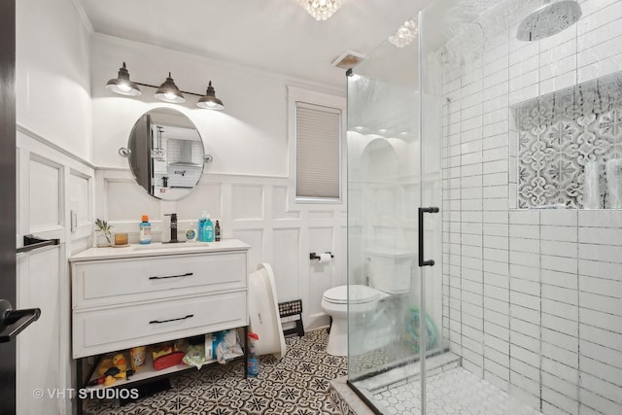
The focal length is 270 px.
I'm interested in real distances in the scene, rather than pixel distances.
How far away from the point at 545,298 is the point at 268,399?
1566 mm

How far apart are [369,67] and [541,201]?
116cm

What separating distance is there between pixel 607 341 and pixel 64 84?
271 cm

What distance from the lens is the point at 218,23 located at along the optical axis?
1788 mm

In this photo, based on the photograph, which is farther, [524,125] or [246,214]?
[246,214]

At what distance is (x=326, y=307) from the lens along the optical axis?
211 centimetres

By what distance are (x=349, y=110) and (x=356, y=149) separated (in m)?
0.27

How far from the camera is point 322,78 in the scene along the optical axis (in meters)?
2.53

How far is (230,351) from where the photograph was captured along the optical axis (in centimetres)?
180

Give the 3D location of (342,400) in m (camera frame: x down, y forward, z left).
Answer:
(1.10, 1.52, -0.18)

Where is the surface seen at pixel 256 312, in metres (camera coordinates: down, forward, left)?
(0.78, 1.99, 0.41)

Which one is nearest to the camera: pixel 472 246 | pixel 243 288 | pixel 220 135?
pixel 472 246

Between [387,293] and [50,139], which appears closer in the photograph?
[50,139]

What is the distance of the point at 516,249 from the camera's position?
1.30m

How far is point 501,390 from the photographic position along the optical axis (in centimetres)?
135

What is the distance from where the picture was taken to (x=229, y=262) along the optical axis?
177 centimetres

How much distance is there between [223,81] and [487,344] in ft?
8.57

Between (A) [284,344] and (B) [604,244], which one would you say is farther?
(A) [284,344]

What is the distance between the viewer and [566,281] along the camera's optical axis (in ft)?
3.70

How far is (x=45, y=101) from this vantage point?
3.77 feet

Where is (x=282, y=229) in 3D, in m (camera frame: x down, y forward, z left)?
(0.21, 2.47, 0.27)

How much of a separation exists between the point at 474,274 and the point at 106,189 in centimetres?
247

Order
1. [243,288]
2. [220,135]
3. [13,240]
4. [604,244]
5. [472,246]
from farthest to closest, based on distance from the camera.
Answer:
[220,135] → [243,288] → [472,246] → [604,244] → [13,240]
